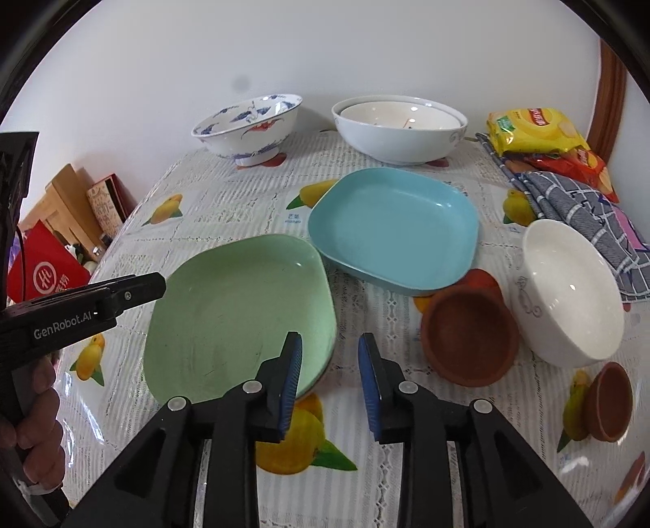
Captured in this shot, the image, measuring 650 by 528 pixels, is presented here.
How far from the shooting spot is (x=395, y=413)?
0.06 meters

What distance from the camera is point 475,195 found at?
0.826 feet

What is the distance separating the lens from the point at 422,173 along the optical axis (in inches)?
10.92

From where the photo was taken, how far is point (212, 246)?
0.807 feet

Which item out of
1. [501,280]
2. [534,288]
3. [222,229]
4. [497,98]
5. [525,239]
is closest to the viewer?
[534,288]

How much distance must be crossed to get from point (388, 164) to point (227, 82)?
0.35 m

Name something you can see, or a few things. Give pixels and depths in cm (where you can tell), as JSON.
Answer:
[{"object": "checked cloth", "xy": [581, 211]}, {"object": "smaller brown dish", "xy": [609, 401]}, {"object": "green square plate", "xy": [240, 312], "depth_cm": 18.4}, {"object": "blue square plate", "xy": [394, 226], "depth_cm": 22.6}, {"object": "blue-patterned bowl", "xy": [248, 125], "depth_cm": 25.8}, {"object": "white bowl", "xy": [572, 288]}]

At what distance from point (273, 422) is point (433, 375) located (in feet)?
0.41

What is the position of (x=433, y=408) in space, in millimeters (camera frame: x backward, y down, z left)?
(-61, 38, -30)

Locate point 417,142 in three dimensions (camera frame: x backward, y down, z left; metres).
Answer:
(-0.246, -0.155, -0.100)

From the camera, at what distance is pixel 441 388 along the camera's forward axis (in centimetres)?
14.5

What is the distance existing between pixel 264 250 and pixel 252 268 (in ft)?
0.06

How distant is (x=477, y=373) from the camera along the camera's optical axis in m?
0.13

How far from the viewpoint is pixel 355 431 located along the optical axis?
0.446ft

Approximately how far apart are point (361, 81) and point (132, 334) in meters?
0.50

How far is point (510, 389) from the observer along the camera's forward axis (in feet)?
0.44

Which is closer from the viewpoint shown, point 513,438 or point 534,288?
point 513,438

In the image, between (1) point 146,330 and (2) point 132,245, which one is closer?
(1) point 146,330
